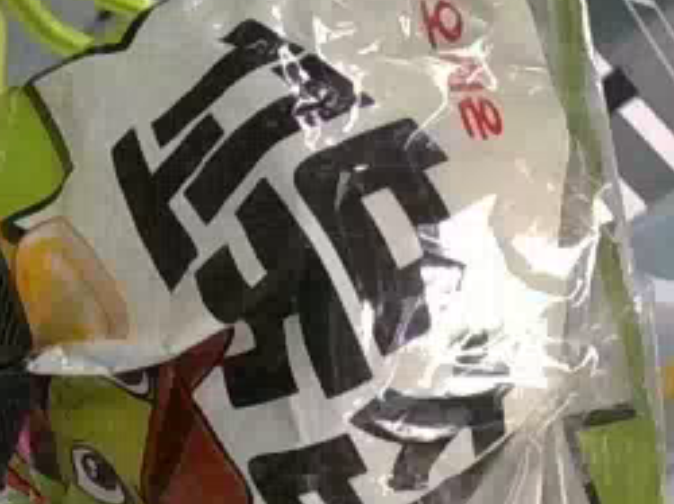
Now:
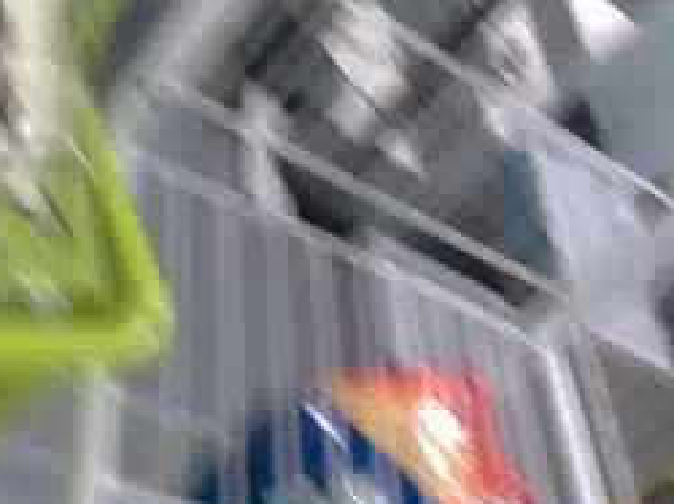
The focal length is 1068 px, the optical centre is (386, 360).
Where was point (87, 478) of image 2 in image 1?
out of view
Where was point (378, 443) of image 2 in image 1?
out of view
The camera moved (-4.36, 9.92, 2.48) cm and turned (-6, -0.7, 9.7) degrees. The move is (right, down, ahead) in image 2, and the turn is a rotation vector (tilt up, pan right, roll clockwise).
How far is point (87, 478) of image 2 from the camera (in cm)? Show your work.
Match in image 1: out of view, so can't triangulate
Depth by eye ~ 33.2 cm
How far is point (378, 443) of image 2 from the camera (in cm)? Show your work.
Match in image 1: out of view, so can't triangulate
Depth by eye ~ 47.8 cm
